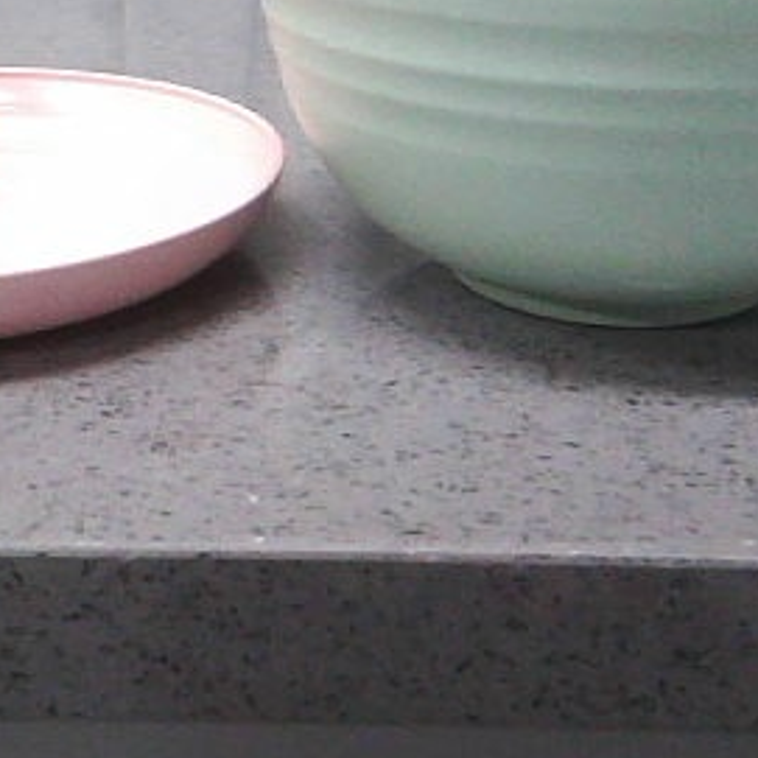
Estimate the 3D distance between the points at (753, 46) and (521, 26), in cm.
4.4
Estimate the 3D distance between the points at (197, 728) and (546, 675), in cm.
7.8
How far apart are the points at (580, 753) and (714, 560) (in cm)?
6.5
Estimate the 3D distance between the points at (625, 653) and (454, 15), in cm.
12.8
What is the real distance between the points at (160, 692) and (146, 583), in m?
0.024
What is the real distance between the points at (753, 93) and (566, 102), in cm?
3.5
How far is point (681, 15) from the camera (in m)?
0.257
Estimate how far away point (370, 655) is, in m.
0.260
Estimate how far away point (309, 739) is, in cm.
29.3
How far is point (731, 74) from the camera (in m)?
0.263
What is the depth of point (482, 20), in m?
0.270
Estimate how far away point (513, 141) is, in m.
0.281
